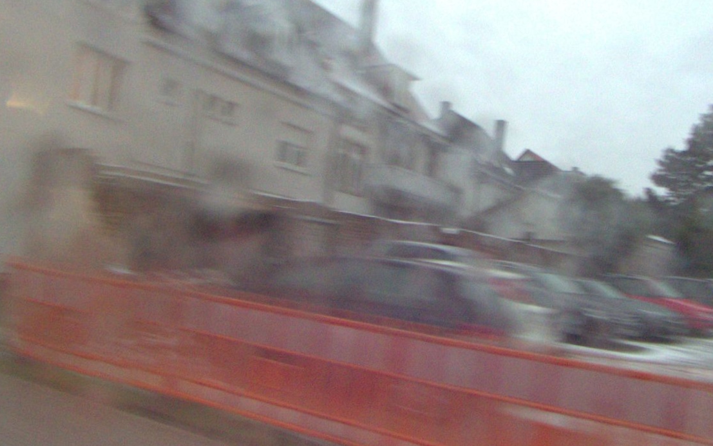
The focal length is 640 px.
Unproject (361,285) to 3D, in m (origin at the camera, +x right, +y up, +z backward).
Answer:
(0.04, -0.45, -4.72)

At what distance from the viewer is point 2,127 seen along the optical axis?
46.7ft

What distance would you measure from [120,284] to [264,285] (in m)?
1.55

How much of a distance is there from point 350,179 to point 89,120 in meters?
13.0

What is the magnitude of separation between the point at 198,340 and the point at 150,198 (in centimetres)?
665

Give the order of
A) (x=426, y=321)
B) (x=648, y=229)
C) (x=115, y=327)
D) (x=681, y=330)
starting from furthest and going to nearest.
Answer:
(x=648, y=229) > (x=681, y=330) > (x=115, y=327) > (x=426, y=321)

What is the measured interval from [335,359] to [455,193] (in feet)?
87.5

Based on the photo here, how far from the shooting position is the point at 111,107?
17.0 metres

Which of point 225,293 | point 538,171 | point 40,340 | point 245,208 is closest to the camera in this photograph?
point 225,293

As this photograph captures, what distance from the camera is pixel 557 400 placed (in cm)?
384

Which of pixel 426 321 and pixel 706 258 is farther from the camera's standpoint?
pixel 706 258

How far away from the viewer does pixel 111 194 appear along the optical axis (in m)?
8.94

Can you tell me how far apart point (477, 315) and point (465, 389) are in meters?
1.89

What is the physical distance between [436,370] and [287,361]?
4.09 feet

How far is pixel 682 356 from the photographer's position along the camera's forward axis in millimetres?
12378

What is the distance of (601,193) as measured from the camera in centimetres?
2313

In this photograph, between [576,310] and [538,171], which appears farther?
[538,171]

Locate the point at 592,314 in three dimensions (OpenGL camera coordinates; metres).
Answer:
(4.87, -1.80, -12.64)

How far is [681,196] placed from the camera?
45.3 m

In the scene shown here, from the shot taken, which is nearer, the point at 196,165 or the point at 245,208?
the point at 245,208

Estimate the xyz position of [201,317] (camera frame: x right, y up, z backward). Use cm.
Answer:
(-130, -77, -543)

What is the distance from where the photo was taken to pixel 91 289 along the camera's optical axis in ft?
19.3

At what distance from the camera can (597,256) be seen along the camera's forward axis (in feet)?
75.8
